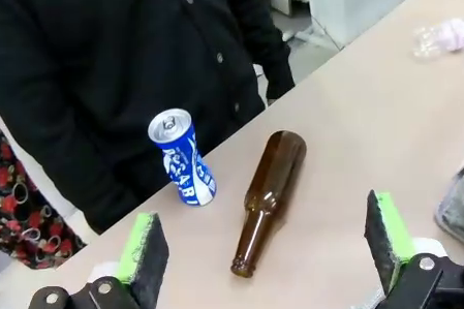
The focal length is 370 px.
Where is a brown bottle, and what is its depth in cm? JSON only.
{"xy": [273, 182], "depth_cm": 43.0}
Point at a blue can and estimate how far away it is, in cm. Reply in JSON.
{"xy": [169, 128], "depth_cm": 41.7}
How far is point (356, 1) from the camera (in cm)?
209.5
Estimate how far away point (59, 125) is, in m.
0.45
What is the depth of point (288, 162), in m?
0.45
